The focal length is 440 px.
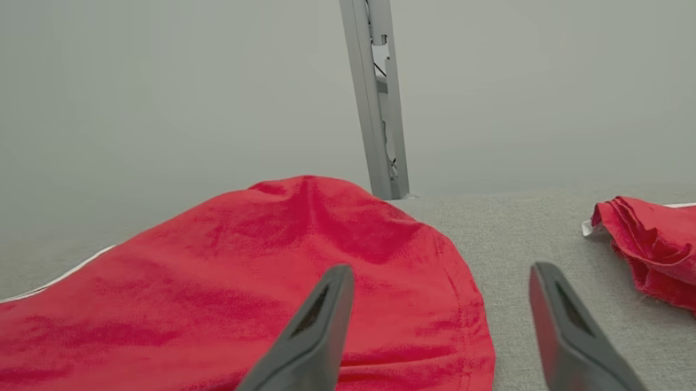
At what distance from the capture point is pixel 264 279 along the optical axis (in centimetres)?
31.5

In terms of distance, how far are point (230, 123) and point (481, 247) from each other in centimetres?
54.8

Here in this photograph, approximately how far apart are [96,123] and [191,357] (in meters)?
0.663

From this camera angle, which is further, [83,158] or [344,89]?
[83,158]

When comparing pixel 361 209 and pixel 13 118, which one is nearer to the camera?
pixel 361 209

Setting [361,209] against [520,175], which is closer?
[361,209]

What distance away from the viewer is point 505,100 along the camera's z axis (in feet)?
2.249

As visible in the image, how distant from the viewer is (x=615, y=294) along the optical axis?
26.1 cm

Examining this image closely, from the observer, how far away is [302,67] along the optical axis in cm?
72.2

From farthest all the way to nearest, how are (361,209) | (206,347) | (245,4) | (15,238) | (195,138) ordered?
(195,138) > (245,4) > (15,238) > (361,209) > (206,347)

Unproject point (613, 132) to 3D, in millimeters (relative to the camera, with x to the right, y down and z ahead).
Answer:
(431, -107, 665)

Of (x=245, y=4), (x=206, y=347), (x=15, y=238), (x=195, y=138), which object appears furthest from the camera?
(x=195, y=138)

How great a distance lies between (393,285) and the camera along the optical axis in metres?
0.298

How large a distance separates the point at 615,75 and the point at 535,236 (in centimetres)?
44.1

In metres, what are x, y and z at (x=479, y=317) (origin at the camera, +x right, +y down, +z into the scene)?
(0.080, 0.076, 0.257)

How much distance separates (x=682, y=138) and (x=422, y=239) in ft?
1.930

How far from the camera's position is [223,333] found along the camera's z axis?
0.941 ft

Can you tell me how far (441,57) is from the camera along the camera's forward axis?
2.243ft

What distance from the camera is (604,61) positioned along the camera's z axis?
24.74 inches

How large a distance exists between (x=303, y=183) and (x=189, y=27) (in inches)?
18.26

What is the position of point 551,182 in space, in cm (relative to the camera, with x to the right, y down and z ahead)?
(35.1, -2.6, 72.0)

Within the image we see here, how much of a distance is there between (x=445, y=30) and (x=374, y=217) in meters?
0.432

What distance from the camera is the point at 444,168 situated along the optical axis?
75.5 cm
